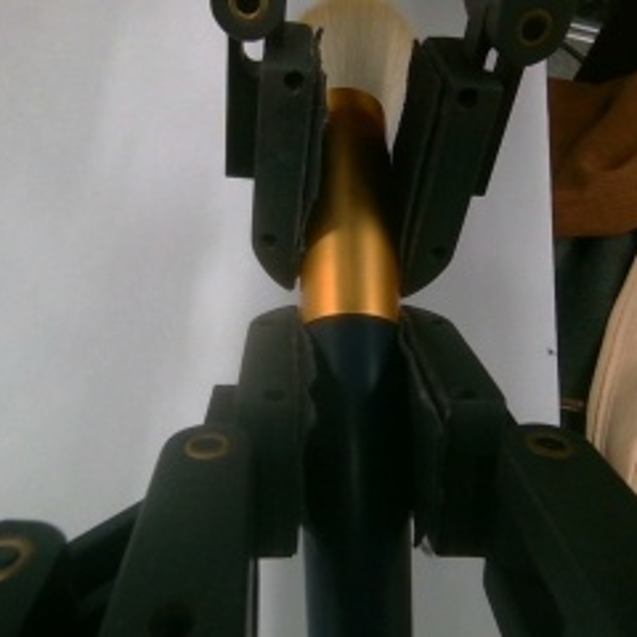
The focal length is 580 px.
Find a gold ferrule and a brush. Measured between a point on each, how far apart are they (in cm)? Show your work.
Gold ferrule: pixel (349, 272), depth ≈ 8.6 cm
Brush: pixel (356, 444), depth ≈ 7.7 cm
Difference in the image plane ≈ 2.4 cm
Depth difference = 8.6 - 7.7 = 0.9 cm
Total distance = √(difference in the image plane² + depth difference²) = √(2.4² + 0.9²) = 2.6 cm
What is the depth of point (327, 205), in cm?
9.1
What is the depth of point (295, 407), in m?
0.071
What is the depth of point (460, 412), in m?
0.068
